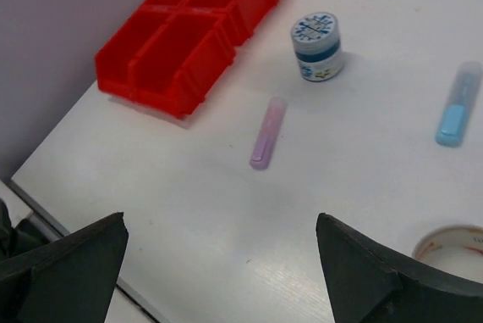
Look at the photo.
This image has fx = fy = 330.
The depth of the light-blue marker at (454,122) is 36.0 cm.
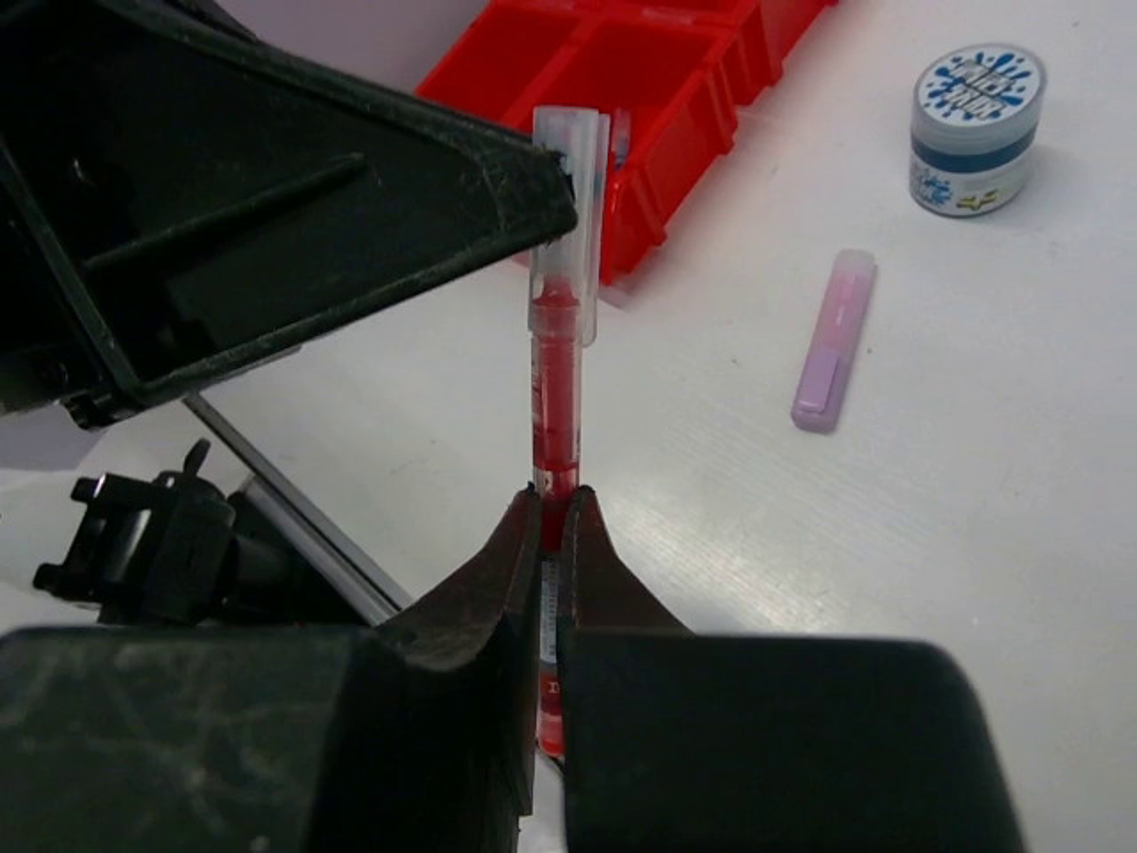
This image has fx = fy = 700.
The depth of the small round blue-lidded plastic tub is 36.6 cm.
